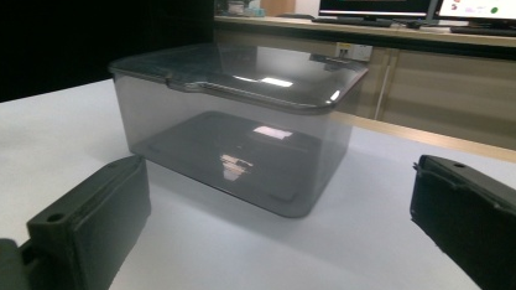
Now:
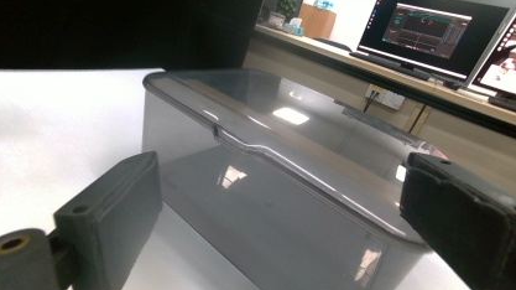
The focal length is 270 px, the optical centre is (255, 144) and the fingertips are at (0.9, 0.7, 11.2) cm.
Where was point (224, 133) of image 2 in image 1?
[174, 81]
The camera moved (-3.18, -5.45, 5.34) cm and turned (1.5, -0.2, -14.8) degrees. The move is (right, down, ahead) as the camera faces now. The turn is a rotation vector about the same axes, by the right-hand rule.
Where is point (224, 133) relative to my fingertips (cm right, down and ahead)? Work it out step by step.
In image 1: (174, 81)
Lens distortion: small
Corrected for the turn = (174, 81) rotated by (-1.5, 0.2, 14.8) degrees = (193, 70)
Shift in y = 70 − 133 = -63 px
Pixels from centre = 70 − 144 = -74 px
Depth = (focal length × move down − pixels from centre × move ahead) ÷ shift = (270 × (-5.45) − (-74) × 5.34) ÷ (-63) = (-1471.5 − (-395.16)) ÷ (-63) = -1076.34 ÷ (-63) = 17.1 cm
Right of the camera = (x − centre x) × depth ÷ focal length = (224 − 255) × 17.1 ÷ 270 = -2.0 cm
Down from the camera = (y − centre y) × depth ÷ focal length = (133 − 144) × 17.1 ÷ 270 = -0.7 cm
Offset = (right, down, depth) − fingertips = (-2.0, -0.7, 17.1) − (0.9, 0.7, 11.2) = (-2.9, -1.4, 5.9) cm
Between the fingers? no
